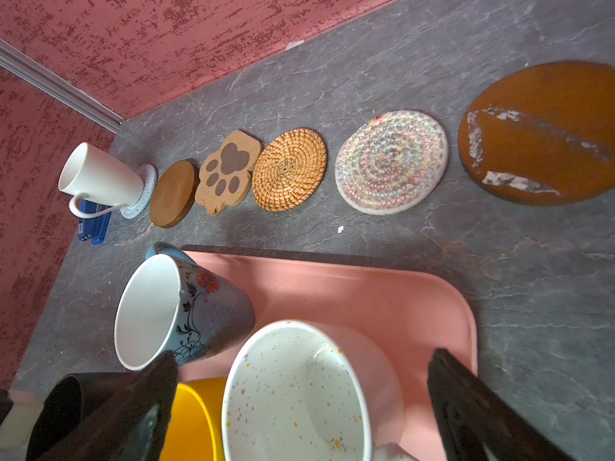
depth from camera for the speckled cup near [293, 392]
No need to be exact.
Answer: 21 centimetres
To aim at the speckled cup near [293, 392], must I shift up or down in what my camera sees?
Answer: Down
